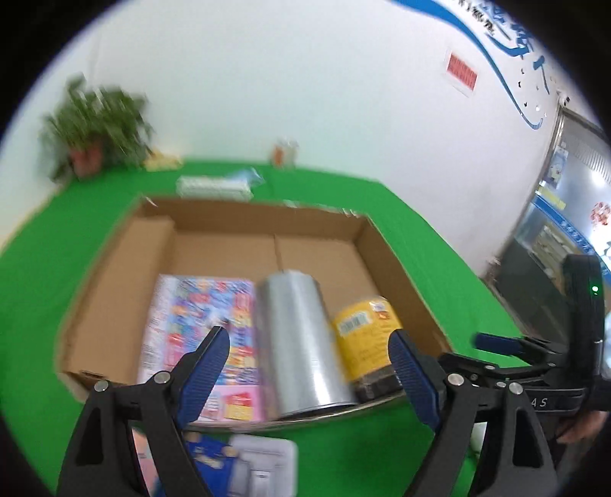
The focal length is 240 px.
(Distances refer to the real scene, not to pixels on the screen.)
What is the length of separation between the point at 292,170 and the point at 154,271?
796 mm

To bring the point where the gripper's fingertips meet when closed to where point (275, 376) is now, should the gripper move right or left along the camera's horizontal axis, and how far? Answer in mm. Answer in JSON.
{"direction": "left", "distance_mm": 29}

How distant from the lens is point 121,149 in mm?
621

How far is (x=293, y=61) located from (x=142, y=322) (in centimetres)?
99.4

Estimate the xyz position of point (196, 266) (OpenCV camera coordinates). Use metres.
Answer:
(-0.179, 0.005, 0.356)

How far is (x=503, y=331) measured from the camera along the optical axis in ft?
1.315

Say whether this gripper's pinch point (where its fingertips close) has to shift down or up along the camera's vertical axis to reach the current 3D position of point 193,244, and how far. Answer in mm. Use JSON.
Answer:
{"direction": "up", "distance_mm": 69}

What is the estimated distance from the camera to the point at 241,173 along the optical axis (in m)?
0.744

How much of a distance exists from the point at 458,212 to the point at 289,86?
1.348m

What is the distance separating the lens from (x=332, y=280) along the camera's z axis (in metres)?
0.412

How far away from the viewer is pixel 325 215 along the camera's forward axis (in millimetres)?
481

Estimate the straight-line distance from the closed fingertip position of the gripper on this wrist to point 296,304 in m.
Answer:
0.114

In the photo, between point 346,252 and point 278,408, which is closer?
point 278,408

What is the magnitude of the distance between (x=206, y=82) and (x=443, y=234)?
5.554 feet

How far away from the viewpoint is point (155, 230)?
0.303 metres

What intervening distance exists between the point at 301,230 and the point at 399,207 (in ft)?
1.916

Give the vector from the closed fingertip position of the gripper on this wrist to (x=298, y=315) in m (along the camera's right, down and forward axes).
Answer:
(-0.007, 0.017, 0.104)

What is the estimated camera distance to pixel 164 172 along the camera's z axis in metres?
0.691

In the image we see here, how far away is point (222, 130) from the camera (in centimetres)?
81.7

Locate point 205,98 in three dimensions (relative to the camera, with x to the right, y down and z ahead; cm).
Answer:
(-40.0, -65.4, 70.5)

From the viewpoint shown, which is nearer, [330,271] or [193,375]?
[193,375]

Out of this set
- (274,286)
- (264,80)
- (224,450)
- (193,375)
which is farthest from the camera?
(264,80)

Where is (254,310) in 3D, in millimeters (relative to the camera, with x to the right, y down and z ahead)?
(-62, 56, 273)

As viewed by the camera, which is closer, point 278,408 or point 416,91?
point 278,408

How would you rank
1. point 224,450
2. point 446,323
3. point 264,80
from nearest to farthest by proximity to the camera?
point 224,450
point 446,323
point 264,80

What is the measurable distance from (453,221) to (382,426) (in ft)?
5.288

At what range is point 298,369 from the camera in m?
0.194
